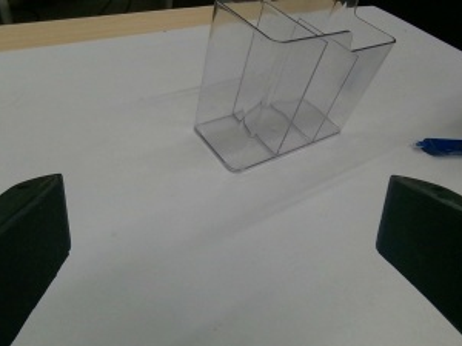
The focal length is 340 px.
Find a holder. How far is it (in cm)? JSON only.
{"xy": [287, 80], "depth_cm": 19.8}
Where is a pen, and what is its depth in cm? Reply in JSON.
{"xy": [450, 145], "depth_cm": 29.8}
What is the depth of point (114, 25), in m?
0.415
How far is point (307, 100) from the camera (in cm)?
22.9
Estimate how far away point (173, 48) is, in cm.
35.7
